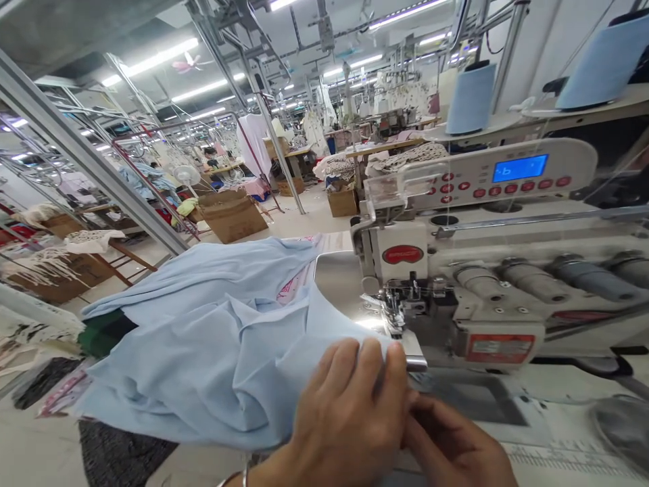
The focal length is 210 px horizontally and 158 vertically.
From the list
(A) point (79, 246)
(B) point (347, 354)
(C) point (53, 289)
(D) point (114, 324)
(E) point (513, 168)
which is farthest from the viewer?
(C) point (53, 289)

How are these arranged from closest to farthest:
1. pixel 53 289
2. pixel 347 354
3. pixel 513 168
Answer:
pixel 347 354 < pixel 513 168 < pixel 53 289

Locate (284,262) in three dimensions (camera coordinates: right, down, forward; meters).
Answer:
(-0.095, 0.058, 0.494)

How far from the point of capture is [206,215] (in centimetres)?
186.8

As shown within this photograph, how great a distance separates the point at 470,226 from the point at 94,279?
3.011 meters

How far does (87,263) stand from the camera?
1699 millimetres

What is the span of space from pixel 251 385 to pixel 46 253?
9.335 ft

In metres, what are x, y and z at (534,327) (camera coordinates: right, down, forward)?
(0.190, 0.102, 0.225)

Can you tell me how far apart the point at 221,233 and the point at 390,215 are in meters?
2.185

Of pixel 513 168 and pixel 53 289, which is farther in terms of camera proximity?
pixel 53 289

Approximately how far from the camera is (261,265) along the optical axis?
1.532 ft

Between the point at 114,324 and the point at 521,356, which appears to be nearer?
the point at 521,356

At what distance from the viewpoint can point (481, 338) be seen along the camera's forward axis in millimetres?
232

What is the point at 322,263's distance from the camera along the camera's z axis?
35.2 centimetres

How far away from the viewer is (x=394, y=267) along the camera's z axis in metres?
0.207

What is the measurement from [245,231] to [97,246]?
1.167 m

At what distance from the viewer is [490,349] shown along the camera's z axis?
0.241 m

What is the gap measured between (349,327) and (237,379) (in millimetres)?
174

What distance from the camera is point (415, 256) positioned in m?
0.200

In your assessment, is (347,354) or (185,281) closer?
(347,354)

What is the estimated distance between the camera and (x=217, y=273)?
43.7 centimetres

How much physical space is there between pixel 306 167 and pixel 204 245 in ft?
12.198

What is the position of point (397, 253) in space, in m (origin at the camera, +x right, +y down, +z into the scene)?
(0.063, 0.012, 0.200)
